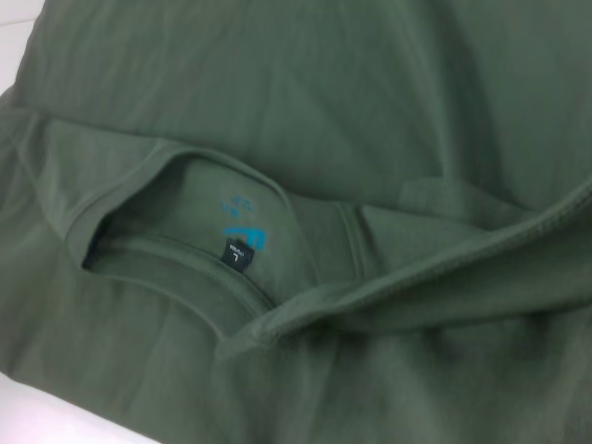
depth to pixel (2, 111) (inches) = 20
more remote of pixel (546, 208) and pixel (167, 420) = pixel (167, 420)
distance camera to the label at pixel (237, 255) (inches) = 13
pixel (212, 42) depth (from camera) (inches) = 17
